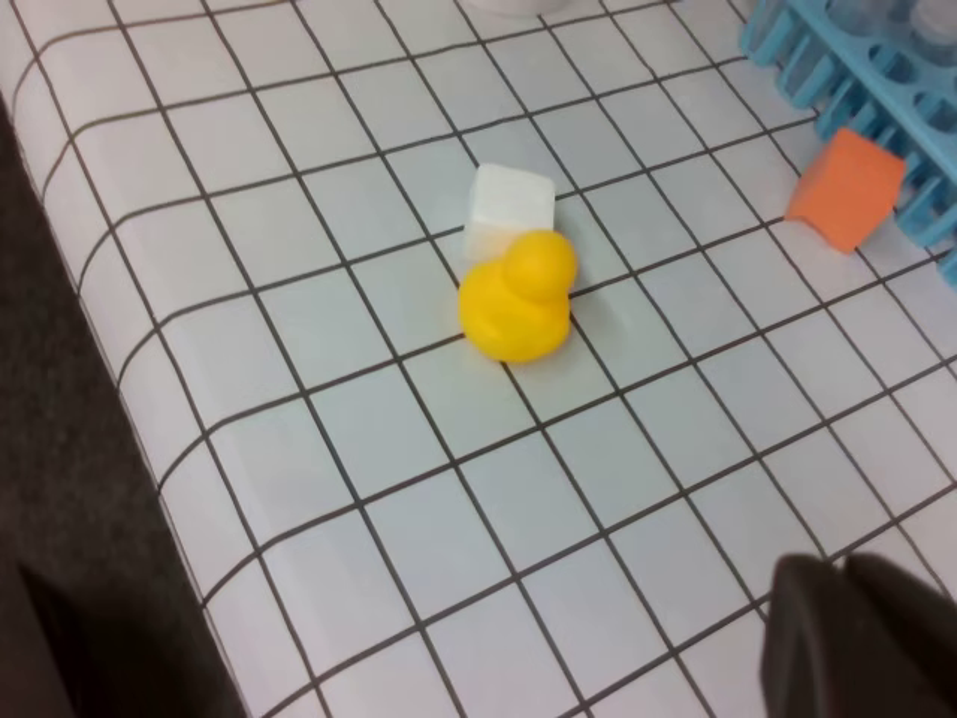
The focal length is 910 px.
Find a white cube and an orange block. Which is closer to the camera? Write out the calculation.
White cube: at (513, 201), depth ~ 36.4 cm
Orange block: at (845, 193), depth ~ 41.6 cm
Depths: 36.4 < 41.6
Closer: white cube
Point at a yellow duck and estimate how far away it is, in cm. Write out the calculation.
Location: (513, 295)
Edge pixels: (518, 238), (518, 361)
Size in the image = 361 - 238 = 123 px
True size ~ 4.7 cm
Distance from the camera = focal length * true size / size in the image = 910 * 4.7 / 123 = 34.8 cm
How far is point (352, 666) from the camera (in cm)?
29.7
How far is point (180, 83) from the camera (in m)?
0.388
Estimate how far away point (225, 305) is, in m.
0.343
